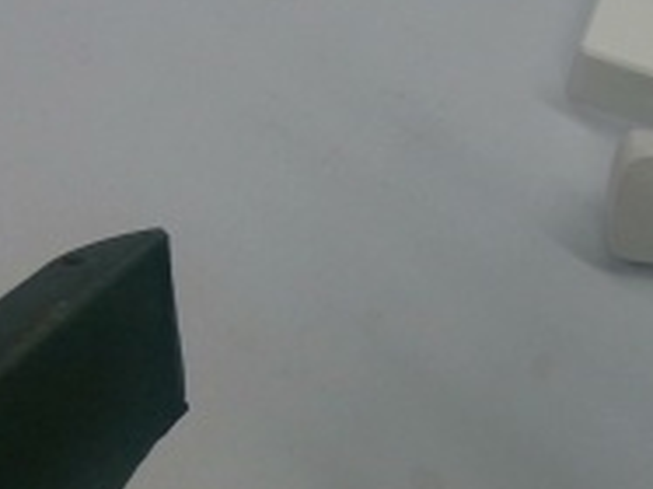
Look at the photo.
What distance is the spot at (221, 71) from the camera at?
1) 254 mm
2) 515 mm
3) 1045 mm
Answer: 1
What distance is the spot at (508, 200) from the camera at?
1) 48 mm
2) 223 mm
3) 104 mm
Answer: 2
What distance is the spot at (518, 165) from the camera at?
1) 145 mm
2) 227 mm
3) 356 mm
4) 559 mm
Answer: 2
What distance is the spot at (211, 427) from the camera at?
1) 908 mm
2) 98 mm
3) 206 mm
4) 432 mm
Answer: 3
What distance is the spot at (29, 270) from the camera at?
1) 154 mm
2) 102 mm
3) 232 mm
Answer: 3
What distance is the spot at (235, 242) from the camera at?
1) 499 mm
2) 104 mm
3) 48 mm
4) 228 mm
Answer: 4
